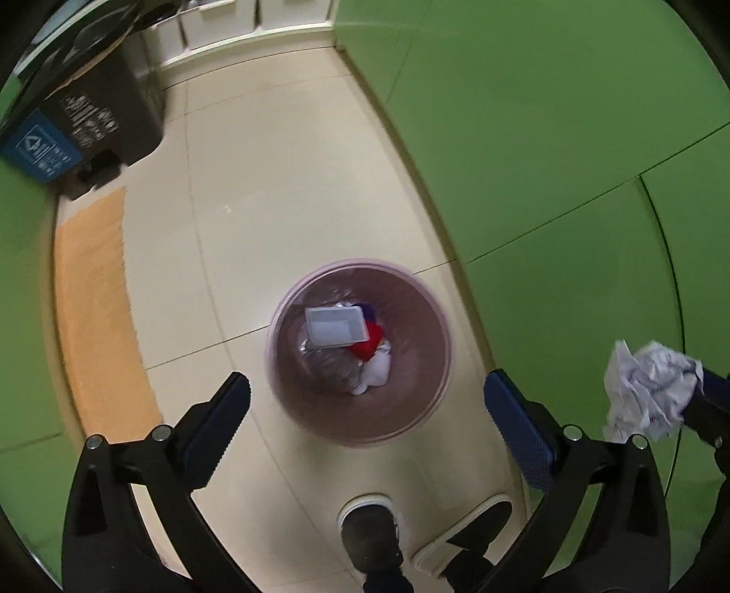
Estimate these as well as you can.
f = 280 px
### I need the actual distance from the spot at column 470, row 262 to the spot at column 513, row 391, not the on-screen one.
Approximately 430 millimetres.

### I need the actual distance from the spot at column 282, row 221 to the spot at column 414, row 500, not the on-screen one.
Approximately 628 millimetres.

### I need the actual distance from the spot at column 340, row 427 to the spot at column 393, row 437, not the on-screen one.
Approximately 71 millimetres.

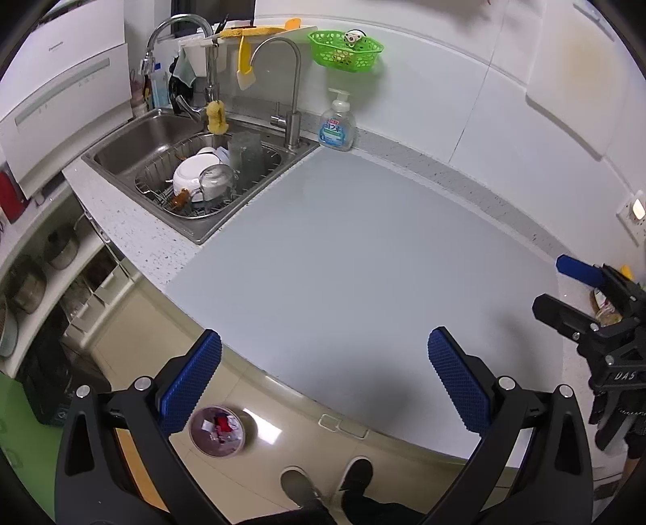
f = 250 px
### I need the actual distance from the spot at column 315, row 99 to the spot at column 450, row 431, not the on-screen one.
Approximately 733 millimetres.

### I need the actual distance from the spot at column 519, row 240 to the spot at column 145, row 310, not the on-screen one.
Approximately 1585 millimetres.

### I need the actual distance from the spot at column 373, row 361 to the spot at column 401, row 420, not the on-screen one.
Approximately 85 millimetres.

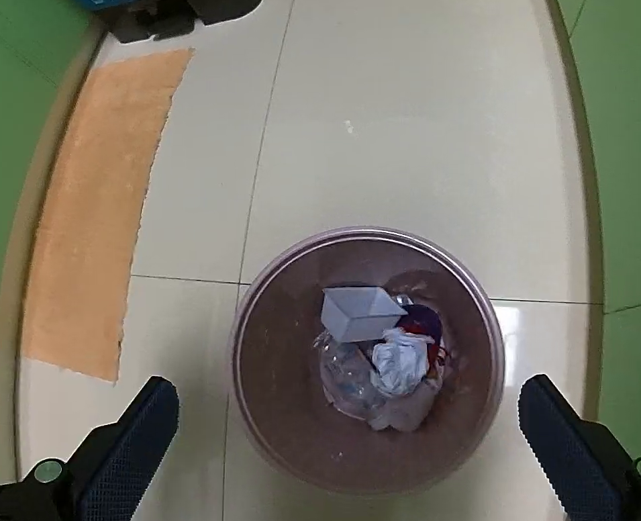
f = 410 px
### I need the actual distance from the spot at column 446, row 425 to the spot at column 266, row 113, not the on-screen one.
Approximately 498 millimetres.

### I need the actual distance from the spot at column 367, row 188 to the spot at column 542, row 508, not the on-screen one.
Approximately 484 millimetres.

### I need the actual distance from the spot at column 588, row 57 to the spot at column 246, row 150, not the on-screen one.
Approximately 501 millimetres.

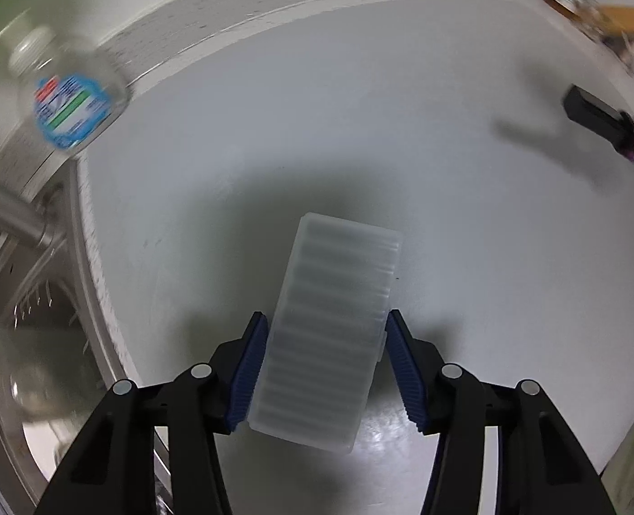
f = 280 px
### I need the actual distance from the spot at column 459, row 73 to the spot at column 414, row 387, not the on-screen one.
Approximately 229 millimetres.

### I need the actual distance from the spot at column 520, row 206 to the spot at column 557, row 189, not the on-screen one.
Approximately 48 millimetres.

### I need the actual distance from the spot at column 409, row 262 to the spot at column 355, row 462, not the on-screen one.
Approximately 105 millimetres.

